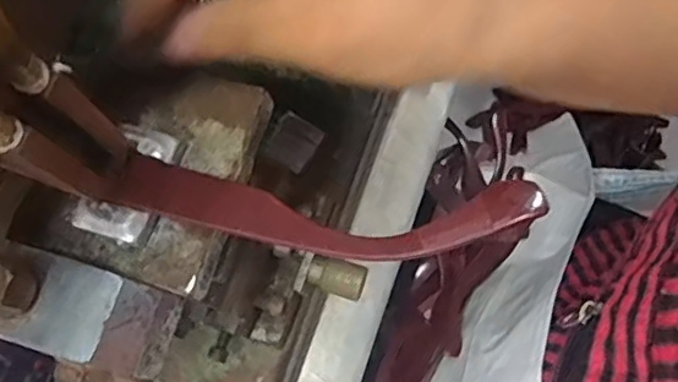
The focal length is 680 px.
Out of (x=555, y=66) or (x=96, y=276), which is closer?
(x=96, y=276)

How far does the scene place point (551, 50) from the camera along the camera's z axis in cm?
25.8

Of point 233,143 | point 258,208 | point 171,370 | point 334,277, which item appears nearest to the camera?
point 258,208

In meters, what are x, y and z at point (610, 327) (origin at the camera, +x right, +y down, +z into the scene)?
(0.108, 0.054, 0.272)

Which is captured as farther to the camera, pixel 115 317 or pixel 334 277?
pixel 334 277

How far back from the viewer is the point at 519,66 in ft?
0.84

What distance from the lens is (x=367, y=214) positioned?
457 mm

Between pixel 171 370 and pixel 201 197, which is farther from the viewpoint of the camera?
pixel 171 370

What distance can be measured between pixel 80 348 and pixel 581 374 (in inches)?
7.62

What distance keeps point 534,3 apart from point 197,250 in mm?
154

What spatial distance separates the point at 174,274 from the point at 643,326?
0.17 m

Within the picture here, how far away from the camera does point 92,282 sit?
0.23 meters

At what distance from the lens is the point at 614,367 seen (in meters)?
0.26

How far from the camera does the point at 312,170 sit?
0.40 m

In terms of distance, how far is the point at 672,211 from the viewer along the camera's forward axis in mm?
272

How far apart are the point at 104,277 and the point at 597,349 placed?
0.628 ft

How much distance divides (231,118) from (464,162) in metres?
0.44

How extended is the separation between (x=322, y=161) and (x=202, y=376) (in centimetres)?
13.9

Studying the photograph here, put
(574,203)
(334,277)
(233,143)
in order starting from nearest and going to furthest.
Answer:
(233,143)
(334,277)
(574,203)

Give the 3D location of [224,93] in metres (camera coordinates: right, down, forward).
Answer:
(-0.043, -0.036, 0.256)

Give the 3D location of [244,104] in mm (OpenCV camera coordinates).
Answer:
(-36, -33, 258)

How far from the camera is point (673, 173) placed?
2.312 ft

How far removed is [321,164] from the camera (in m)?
0.40
